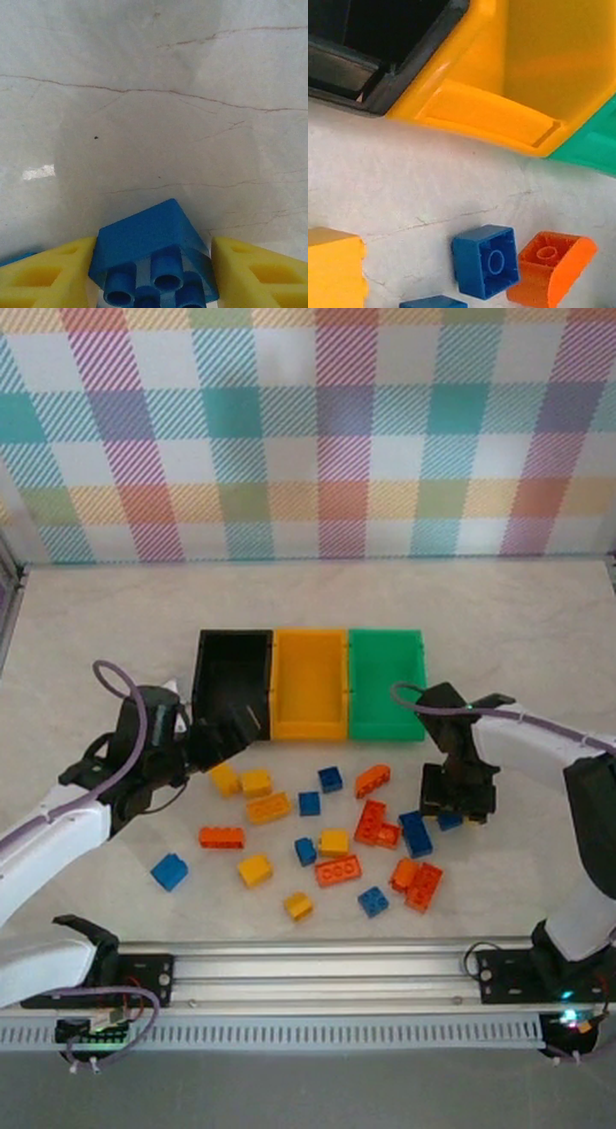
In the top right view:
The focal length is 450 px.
> Need the orange lego located at x=546, y=267's length.
2.2 inches
> From the camera, how far is the orange lego located at x=546, y=267?
10.8 inches
> For this image, determine the depth of the blue lego located at x=484, y=260.
9.8 inches
